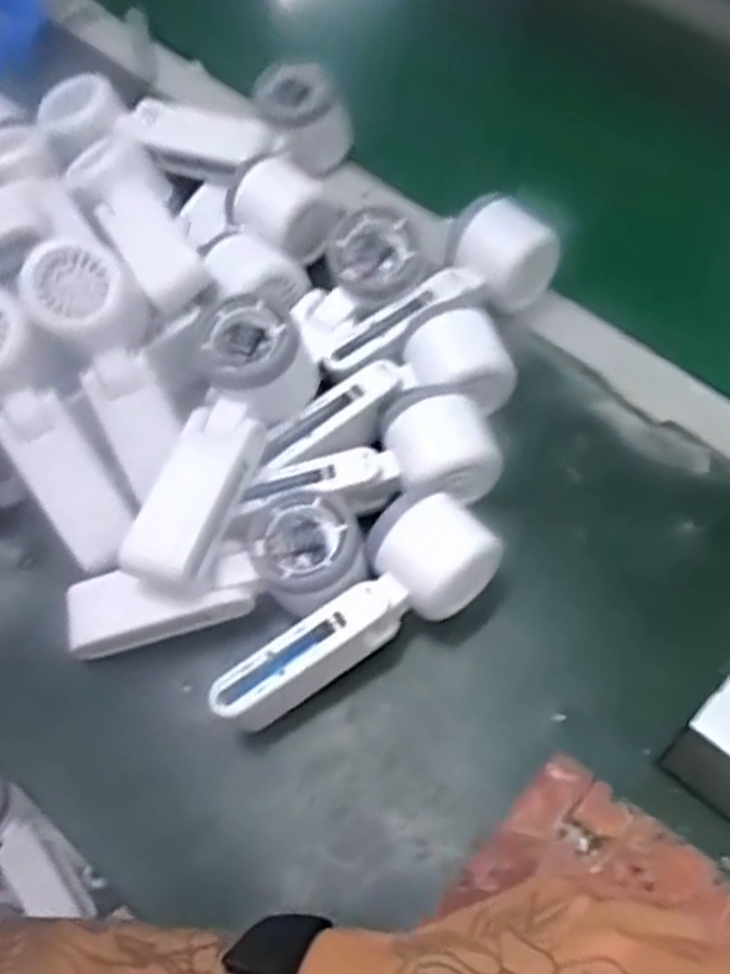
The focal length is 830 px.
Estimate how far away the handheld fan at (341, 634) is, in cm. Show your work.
Edges: (246, 732), (470, 511)
Real size: about 16.8 cm
Size in the image = sqrt((470 - 246)^2 + (732 - 511)^2) = 315 px
Depth = focal length * real size / size in the image = 830 * 16.8 / 315 = 44.3 cm
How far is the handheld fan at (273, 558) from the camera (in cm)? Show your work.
Edges: (69, 649), (359, 527)
Real size: about 17.2 cm
Size in the image = sqrt((359 - 69)^2 + (649 - 527)^2) = 315 px
Depth = focal length * real size / size in the image = 830 * 17.2 / 315 = 45.3 cm
